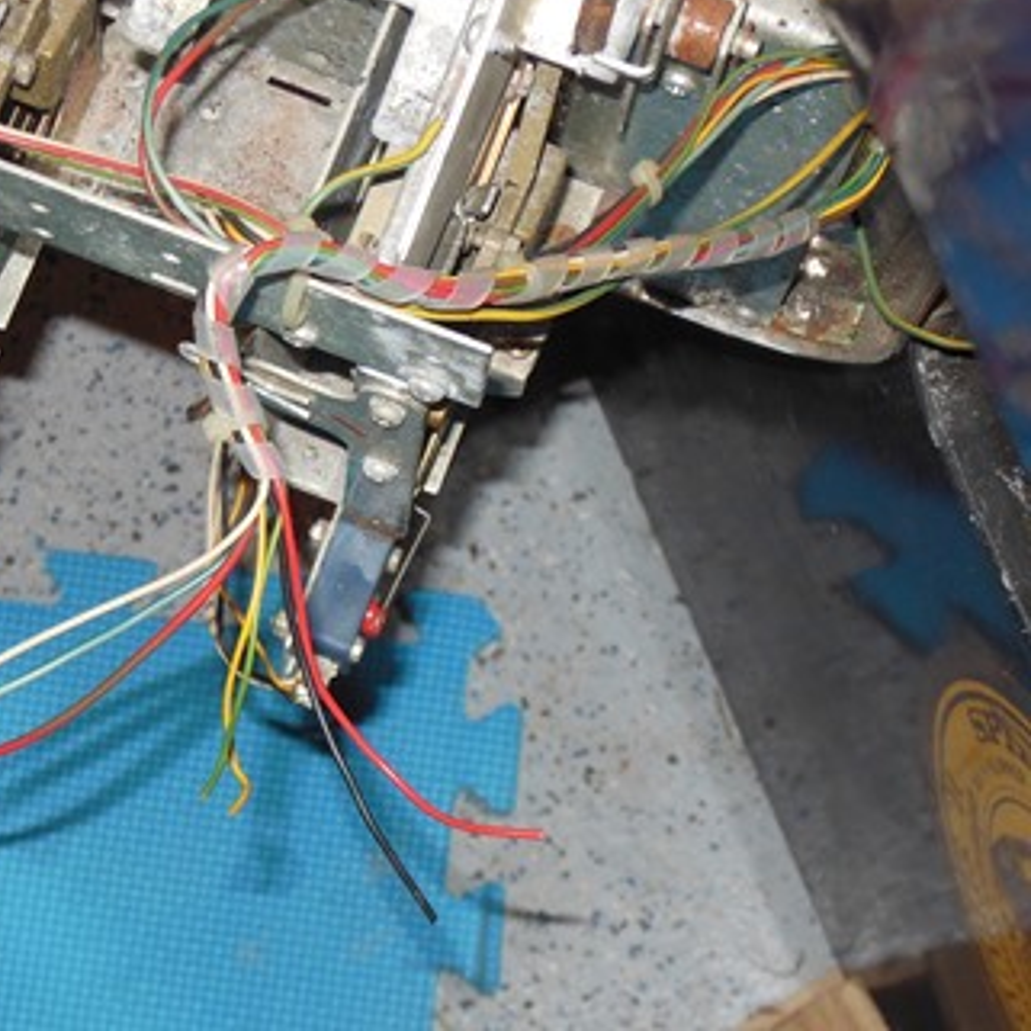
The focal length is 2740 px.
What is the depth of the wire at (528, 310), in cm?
60.7
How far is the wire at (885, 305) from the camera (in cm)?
63.5
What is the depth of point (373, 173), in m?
0.601
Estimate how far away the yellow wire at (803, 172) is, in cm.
61.5
